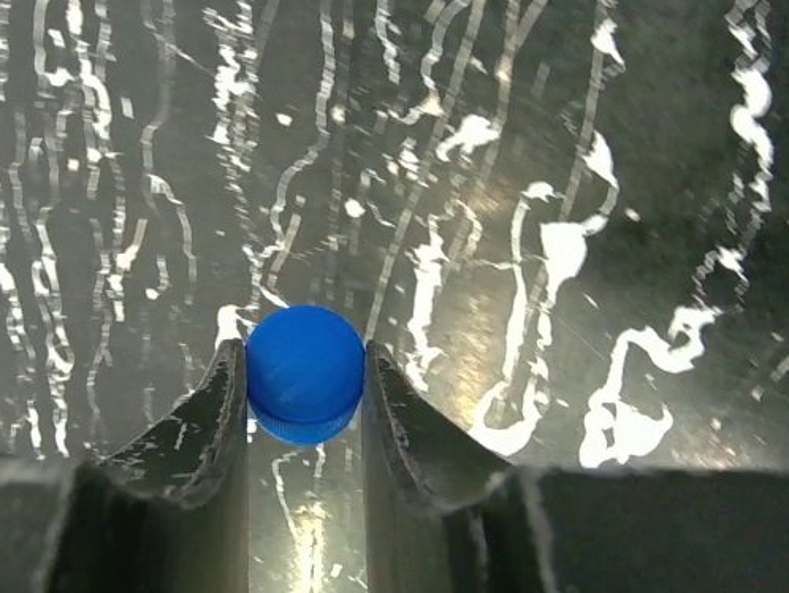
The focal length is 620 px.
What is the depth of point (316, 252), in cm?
25.8
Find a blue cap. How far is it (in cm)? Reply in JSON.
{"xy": [303, 354], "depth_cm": 14.1}
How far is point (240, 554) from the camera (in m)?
0.100
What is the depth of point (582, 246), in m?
0.195
